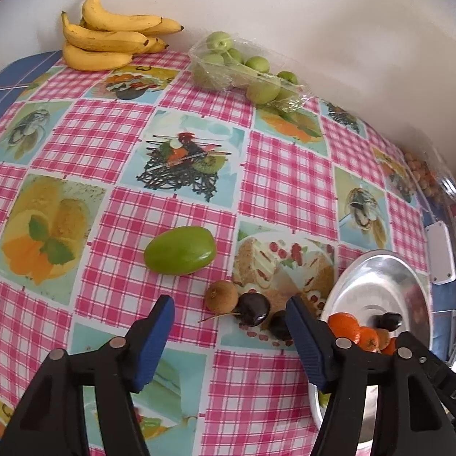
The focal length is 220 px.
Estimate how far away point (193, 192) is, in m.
0.211
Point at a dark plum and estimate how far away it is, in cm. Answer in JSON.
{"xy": [253, 307], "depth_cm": 16.9}
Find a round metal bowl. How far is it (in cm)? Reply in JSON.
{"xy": [378, 284], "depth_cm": 23.2}
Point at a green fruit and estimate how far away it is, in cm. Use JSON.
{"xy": [183, 250], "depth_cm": 16.1}
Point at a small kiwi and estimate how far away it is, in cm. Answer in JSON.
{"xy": [221, 298], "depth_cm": 16.4}
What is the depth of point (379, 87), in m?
0.296
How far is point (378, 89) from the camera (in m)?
0.300
